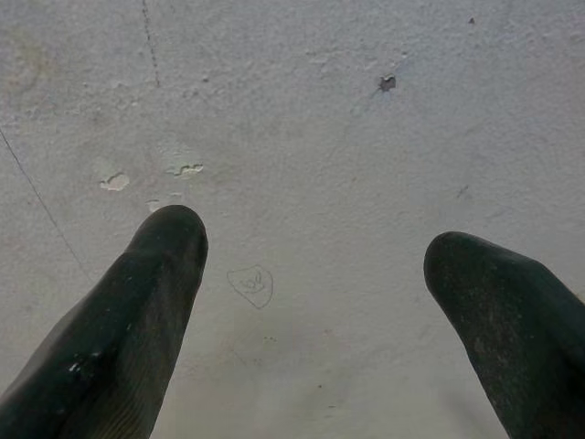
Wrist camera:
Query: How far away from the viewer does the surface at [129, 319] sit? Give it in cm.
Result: About 6.0 cm.
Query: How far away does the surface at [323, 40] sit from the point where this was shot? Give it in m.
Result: About 0.158 m.
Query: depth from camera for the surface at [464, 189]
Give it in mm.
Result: About 208 mm.
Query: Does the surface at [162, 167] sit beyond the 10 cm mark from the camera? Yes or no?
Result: Yes.
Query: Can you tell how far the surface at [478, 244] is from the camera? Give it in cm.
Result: About 8.8 cm.
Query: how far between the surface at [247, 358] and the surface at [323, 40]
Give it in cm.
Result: About 23.6 cm.
